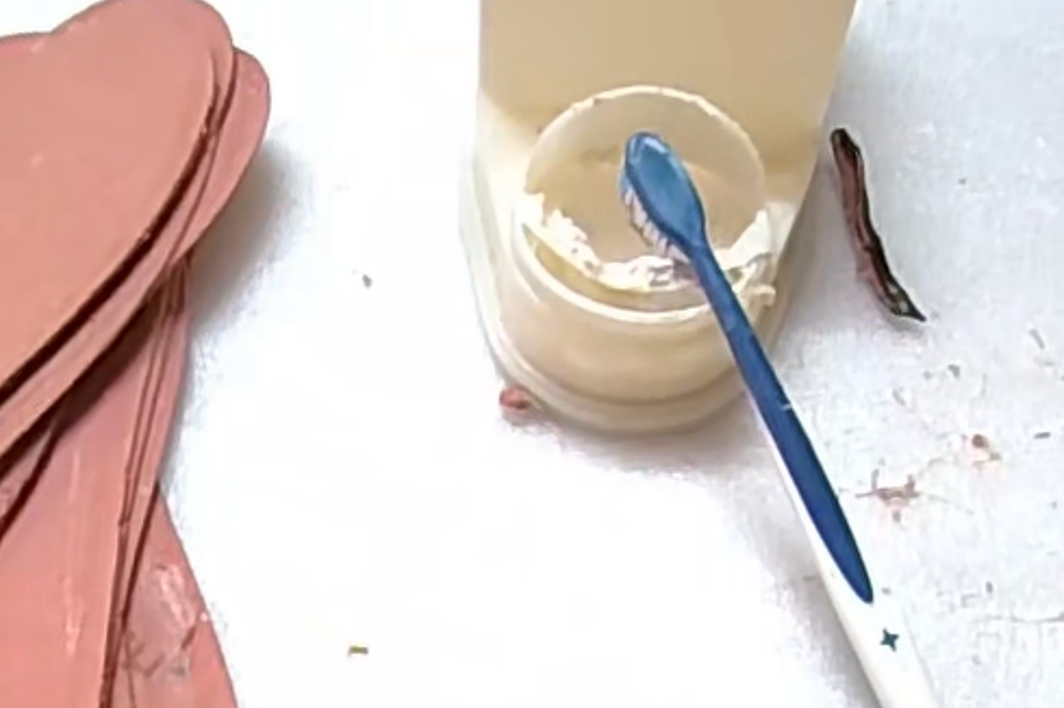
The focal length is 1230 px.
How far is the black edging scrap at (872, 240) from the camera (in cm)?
36.9
